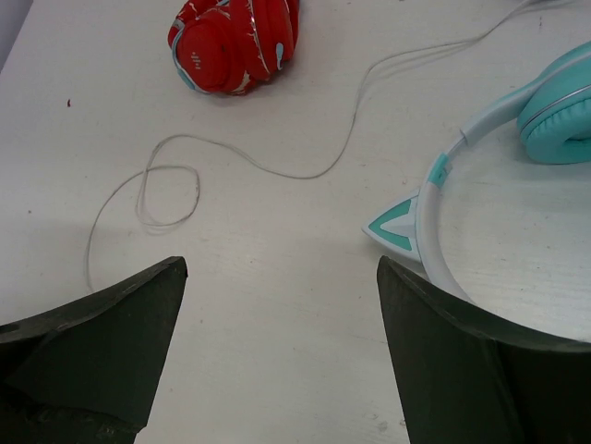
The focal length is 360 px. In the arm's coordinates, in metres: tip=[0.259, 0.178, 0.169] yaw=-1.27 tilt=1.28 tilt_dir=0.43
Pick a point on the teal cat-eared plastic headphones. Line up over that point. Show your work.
Teal cat-eared plastic headphones: at (550, 108)
Where the gripper would land: (366, 314)
Gap right in the picture ≈ 0.133 m
Gap up in the picture ≈ 0.103 m
Picture right, in the arm's axes = (cos(yaw), sin(yaw)) = (cos(-1.27), sin(-1.27)) = (0.296, -0.955)
Picture up, in the arm's axes = (-sin(yaw), cos(yaw)) = (0.955, 0.296)
Move = gap right * picture right + gap up * picture up = 0.133 * (0.296, -0.955) + 0.103 * (0.955, 0.296) = (0.138, -0.097) m
New position = tip + move = (0.259, 0.178) + (0.138, -0.097) = (0.397, 0.081) m
Distance to move = sqrt(0.138^2 + (-0.097)^2) = 0.169 m
Lined up already (within 0.02 m)? 0.169 >= 0.02, so no
